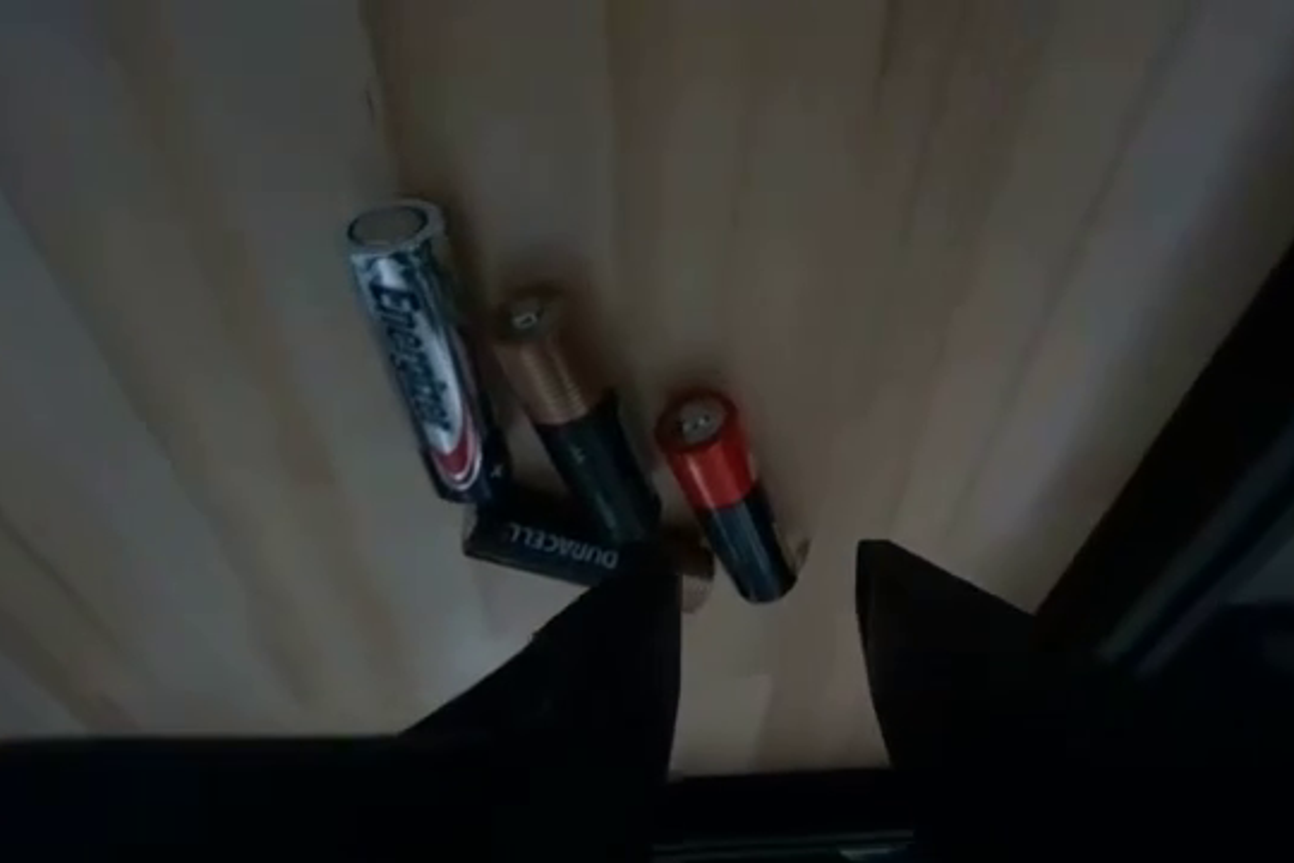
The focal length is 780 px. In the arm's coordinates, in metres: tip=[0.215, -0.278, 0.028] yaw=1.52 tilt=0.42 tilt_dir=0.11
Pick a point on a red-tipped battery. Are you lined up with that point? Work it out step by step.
Red-tipped battery: at (727, 499)
Where the gripper would land: (738, 426)
Gap right in the picture ≈ -0.002 m
Gap up in the picture ≈ -0.013 m
Picture right, in the arm's axes = (cos(yaw), sin(yaw)) = (cos(1.52), sin(1.52)) = (0.051, 0.999)
Picture up, in the arm's axes = (-sin(yaw), cos(yaw)) = (-0.999, 0.051)
Move = gap right × picture right + gap up × picture up = -0.002 × (0.051, 0.999) + (-0.013) × (-0.999, 0.051) = (0.013, -0.003) m
Target = tip + move = (0.215, -0.278) + (0.013, -0.003) = (0.228, -0.281) m
Length of the move = √(0.013² + (-0.003)²) = 0.013 m
Lined up (within 0.02 m)? 0.013 < 0.02, so yes
